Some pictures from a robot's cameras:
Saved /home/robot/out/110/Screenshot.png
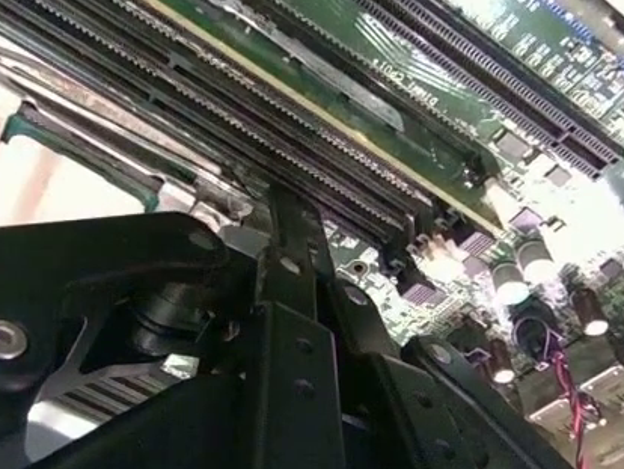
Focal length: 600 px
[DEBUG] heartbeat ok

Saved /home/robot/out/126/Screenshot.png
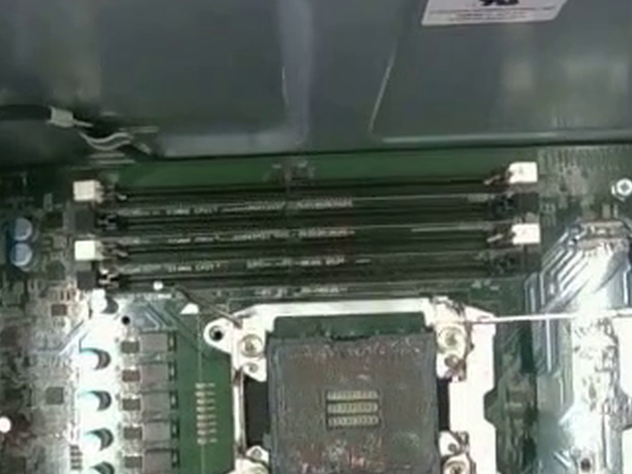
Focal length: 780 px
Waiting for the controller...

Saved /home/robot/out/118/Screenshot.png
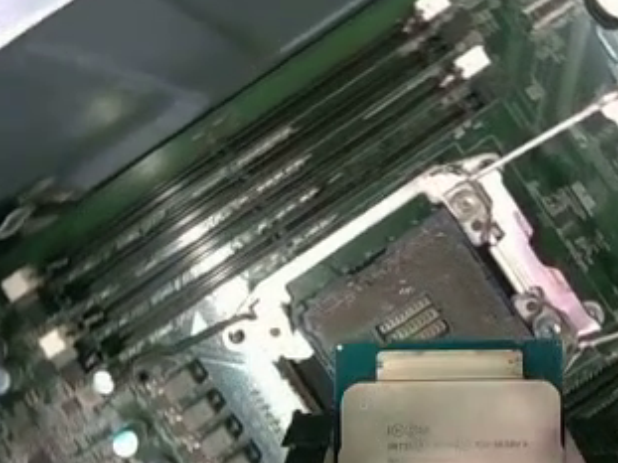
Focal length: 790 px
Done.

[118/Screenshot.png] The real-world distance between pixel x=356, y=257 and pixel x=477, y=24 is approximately 3.3 inches.
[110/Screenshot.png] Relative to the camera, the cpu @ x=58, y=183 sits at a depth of 6.0 inches.
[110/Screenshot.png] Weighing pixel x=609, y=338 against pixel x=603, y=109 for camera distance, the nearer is pixel x=603, y=109.
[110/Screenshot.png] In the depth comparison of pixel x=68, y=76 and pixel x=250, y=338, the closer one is pixel x=250, y=338.
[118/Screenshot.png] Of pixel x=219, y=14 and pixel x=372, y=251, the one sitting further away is pixel x=372, y=251.
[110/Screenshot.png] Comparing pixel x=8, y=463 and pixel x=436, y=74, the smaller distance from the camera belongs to pixel x=8, y=463.
